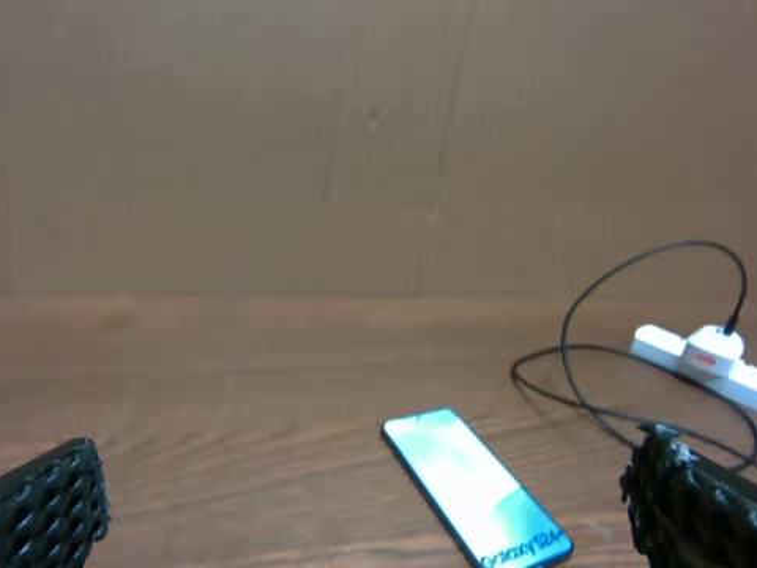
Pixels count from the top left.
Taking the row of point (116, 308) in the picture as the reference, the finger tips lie below it.
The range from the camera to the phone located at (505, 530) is 35.5 centimeters.
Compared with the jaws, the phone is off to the right.
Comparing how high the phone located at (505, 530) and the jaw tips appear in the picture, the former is lower.
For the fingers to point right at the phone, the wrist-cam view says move down.
